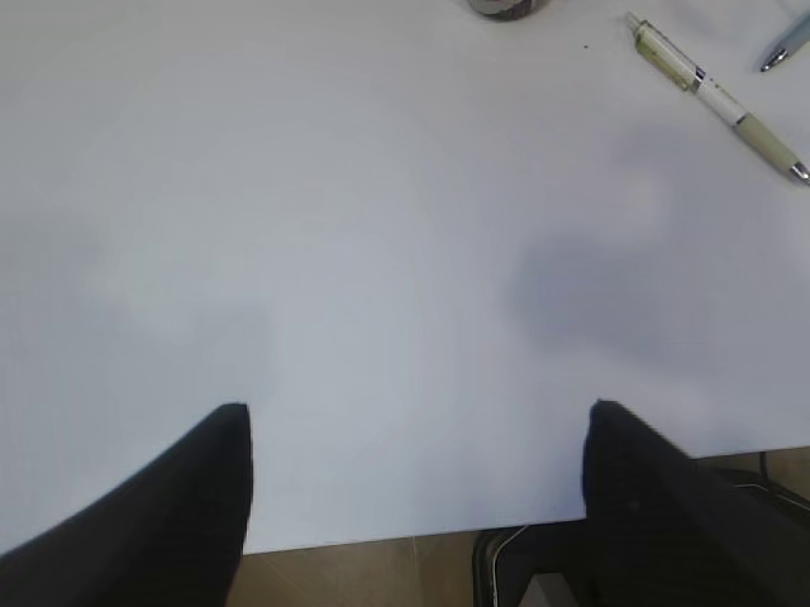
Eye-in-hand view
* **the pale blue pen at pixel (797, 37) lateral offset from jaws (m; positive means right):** 0.23
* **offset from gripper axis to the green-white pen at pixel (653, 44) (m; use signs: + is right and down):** 0.15, -0.07
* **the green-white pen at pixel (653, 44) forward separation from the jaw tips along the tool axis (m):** 0.31
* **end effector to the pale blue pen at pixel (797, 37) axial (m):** 0.30
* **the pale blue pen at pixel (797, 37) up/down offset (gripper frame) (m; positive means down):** -0.08
